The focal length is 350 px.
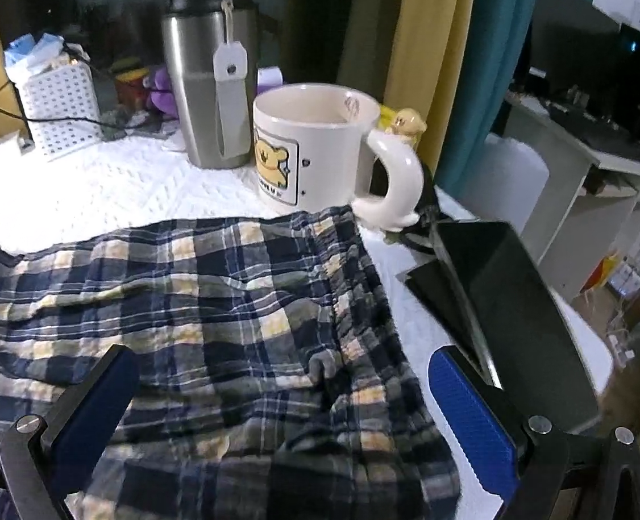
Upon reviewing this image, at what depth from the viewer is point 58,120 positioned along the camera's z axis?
307 mm

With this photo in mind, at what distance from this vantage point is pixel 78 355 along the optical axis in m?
0.16

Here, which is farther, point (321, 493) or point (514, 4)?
point (514, 4)

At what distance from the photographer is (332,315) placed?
18.4 cm

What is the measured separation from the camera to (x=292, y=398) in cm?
15.7

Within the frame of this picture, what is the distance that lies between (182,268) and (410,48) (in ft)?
1.64

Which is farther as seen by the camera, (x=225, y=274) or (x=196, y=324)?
(x=225, y=274)

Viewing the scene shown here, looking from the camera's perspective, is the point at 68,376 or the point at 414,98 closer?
the point at 68,376

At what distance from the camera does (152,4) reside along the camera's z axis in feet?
1.28

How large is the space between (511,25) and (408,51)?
290 mm

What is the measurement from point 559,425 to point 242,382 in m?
0.18

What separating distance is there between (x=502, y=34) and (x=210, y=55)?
57.6 centimetres

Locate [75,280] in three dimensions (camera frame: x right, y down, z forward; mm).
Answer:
(-161, 15, 192)

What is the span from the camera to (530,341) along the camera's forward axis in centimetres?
18.2

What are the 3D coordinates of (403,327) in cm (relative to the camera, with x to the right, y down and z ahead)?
(5.2, 4.1, 20.7)

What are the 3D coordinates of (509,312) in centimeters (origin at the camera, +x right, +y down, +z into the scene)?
(12.0, 3.3, 19.6)

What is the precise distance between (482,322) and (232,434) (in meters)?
0.15

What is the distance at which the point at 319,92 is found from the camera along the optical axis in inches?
11.23

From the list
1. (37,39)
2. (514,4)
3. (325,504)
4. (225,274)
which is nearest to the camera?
(325,504)

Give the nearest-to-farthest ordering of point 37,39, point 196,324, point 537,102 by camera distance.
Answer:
1. point 196,324
2. point 37,39
3. point 537,102

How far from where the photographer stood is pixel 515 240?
239 mm

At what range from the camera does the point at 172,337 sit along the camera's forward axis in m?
0.18
